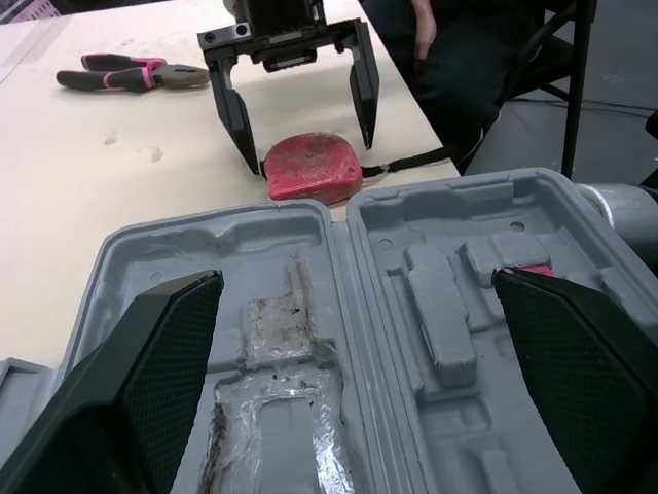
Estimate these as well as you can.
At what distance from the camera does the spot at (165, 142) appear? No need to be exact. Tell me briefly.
Its depth is about 32 centimeters.
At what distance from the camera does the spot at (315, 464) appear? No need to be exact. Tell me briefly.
Its depth is about 14 centimeters.
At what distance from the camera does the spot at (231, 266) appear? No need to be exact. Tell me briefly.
Its depth is about 21 centimeters.
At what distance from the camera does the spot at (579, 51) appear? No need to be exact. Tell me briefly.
Its depth is about 87 centimeters.
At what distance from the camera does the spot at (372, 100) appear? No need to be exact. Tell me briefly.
Its depth is about 25 centimeters.
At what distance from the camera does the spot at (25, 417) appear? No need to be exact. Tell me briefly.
Its depth is about 14 centimeters.
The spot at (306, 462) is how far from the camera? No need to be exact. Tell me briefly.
Around 15 centimeters.
